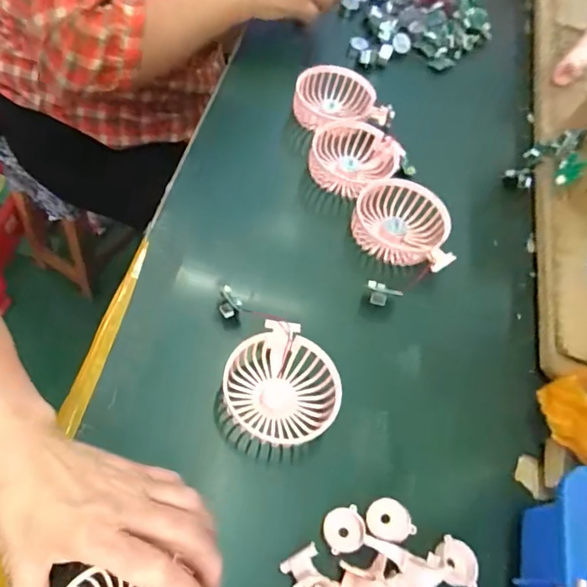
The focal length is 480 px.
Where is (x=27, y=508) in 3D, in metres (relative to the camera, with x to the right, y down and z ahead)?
(-0.151, 0.122, 0.233)

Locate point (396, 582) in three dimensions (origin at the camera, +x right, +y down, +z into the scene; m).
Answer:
(0.067, 0.199, 0.319)

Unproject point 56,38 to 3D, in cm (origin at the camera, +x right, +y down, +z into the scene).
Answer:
(-27.2, -28.1, 53.3)

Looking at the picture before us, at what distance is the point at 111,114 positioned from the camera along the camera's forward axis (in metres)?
0.719

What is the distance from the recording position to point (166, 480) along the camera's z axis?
0.284 meters

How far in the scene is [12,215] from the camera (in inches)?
42.04

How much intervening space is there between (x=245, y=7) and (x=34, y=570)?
62.5 centimetres

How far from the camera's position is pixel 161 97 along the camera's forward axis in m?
0.720

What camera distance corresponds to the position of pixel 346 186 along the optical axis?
541 millimetres

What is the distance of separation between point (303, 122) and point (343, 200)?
116mm

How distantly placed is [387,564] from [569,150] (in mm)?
458

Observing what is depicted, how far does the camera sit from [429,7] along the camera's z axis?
72.5 cm

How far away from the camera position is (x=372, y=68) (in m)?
0.675

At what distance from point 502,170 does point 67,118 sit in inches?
23.33

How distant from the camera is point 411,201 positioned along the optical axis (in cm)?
52.3

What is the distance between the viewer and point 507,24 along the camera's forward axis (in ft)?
2.626
